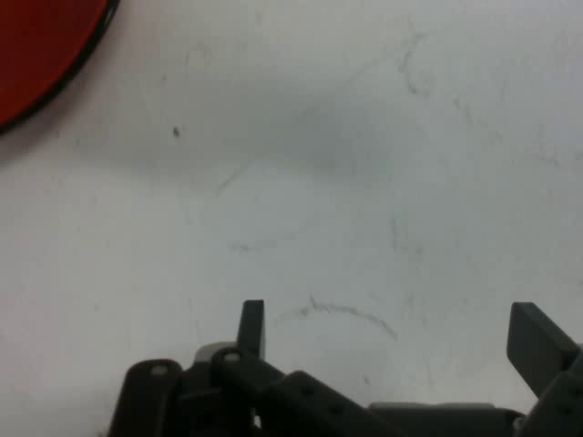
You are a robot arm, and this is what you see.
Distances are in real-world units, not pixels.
Euclidean distance the spot at 500,381 to the spot at 532,77 - 15.7 cm.
Euclidean distance the spot at 533,137 to the spot at 347,98 - 9.5 cm.
Euclidean distance the spot at 496,275 to the spot at 360,84 - 12.1 cm.
camera range to the spot at 347,98 - 27.5 cm.
depth of the spot at 496,275 - 28.7 cm.
the spot at 250,188 camera distance - 27.9 cm.
